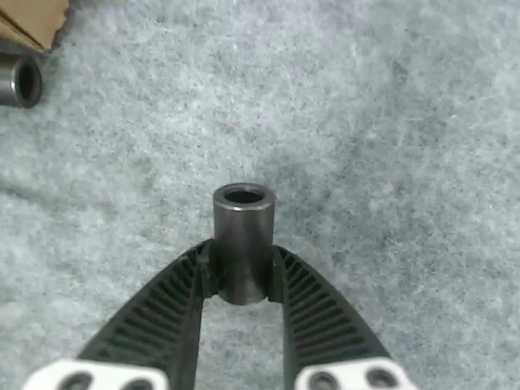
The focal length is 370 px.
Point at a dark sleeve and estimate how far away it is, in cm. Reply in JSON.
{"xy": [242, 231], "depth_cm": 11.2}
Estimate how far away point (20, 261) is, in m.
0.135
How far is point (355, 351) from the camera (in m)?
0.083
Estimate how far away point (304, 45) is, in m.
0.150
